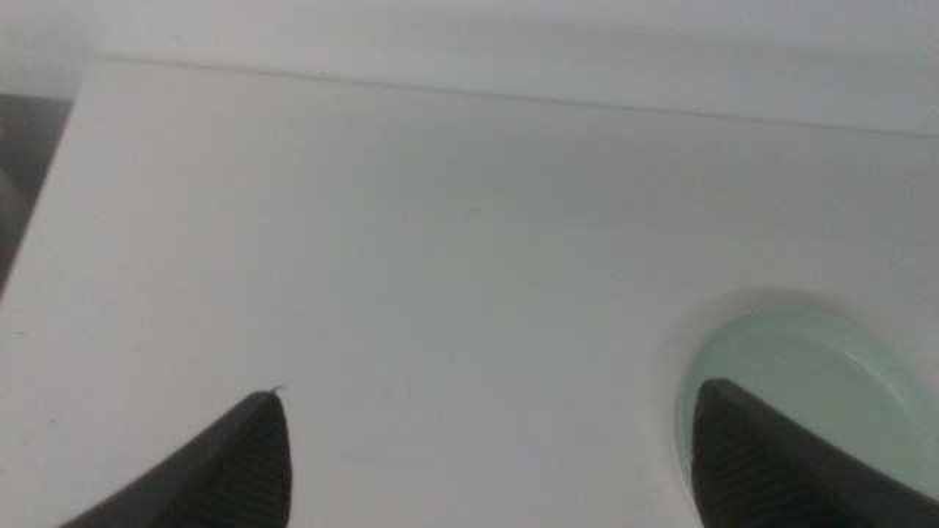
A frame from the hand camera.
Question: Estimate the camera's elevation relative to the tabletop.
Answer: 15.9 inches

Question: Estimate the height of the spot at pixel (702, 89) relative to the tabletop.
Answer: 1.4 inches

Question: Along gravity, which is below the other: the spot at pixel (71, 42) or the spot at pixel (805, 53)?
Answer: The spot at pixel (71, 42)

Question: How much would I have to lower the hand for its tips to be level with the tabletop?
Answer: 11.3 inches

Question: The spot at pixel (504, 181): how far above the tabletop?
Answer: 0.0 inches

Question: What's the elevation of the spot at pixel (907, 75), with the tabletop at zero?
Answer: 2.9 inches

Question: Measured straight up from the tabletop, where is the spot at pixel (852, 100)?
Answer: 1.5 inches

